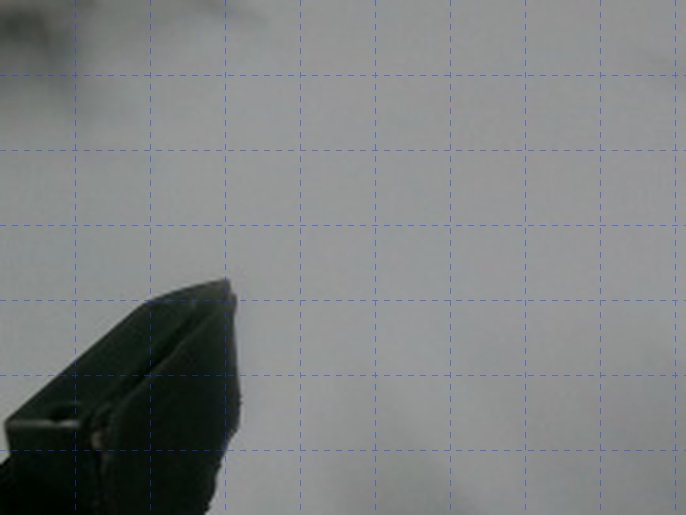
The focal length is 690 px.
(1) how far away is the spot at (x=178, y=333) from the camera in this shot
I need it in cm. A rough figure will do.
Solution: 8 cm
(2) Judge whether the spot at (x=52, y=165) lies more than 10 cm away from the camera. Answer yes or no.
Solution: yes
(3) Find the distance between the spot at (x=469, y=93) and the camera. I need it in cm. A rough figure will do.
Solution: 29 cm
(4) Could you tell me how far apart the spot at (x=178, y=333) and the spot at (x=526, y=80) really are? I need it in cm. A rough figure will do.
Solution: 25 cm
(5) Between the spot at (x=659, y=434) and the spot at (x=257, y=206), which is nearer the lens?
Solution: the spot at (x=659, y=434)
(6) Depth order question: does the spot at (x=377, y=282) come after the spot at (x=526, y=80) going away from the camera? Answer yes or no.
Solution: no
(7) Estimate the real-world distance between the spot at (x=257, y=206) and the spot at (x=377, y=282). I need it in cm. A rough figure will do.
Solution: 6 cm
